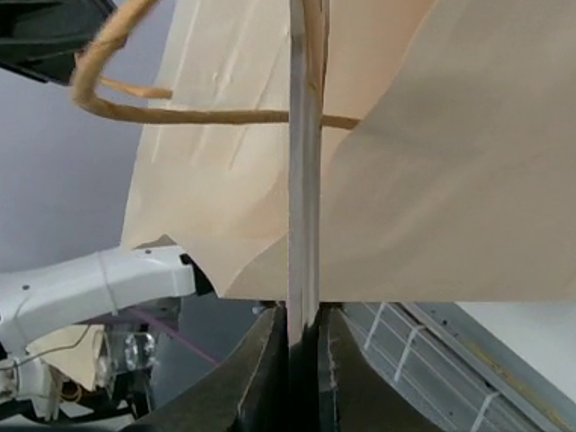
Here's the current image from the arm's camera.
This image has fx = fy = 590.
Check: point x=109, y=154 nearer than 2000 millimetres to camera?
A) No
B) Yes
B) Yes
If I'm looking through this camera, how far away is point x=27, y=127?
A) 219 millimetres
B) 831 millimetres
C) 426 millimetres
B) 831 millimetres
What's the distance to point x=200, y=391 from the camera position?
A) 12 millimetres
B) 90 millimetres
C) 46 millimetres
D) 23 millimetres
B) 90 millimetres
How far does the camera sit from point x=498, y=385?
A) 488 millimetres
B) 250 millimetres
A) 488 millimetres
